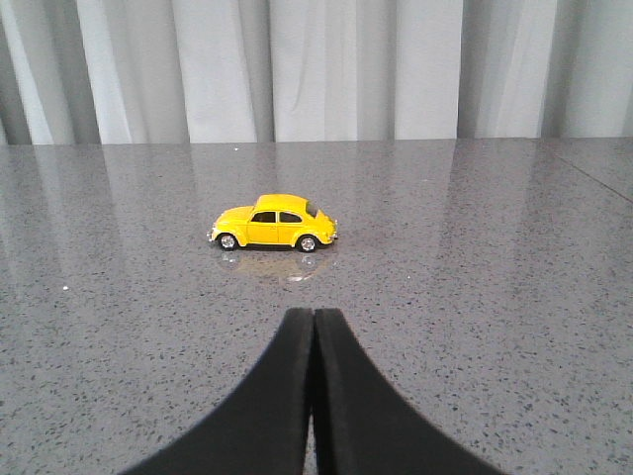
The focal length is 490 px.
Question: Point (61, 273) and point (509, 230): which one is nearer to the camera?
Answer: Point (61, 273).

Question: Checking: how far is point (132, 443) from my camera right now?
Answer: About 23.2cm.

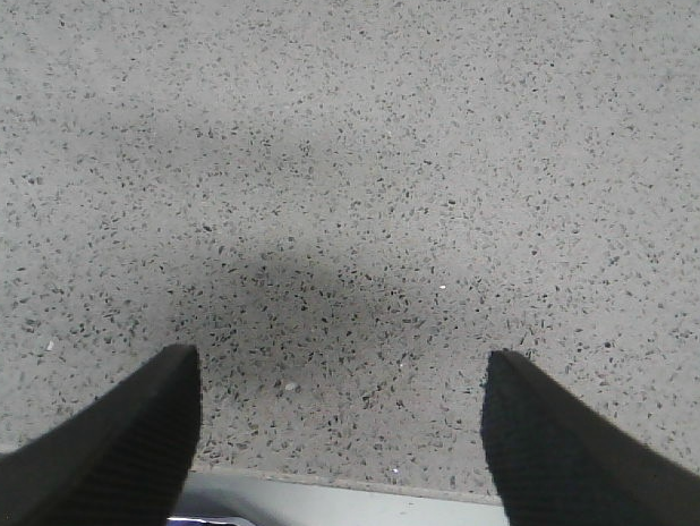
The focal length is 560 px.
Question: Point (537, 351) and point (493, 20): which one is nearer to the camera?
Answer: Point (537, 351).

Question: Checking: how far is point (658, 186) from my camera right now?
Answer: About 28.3cm.

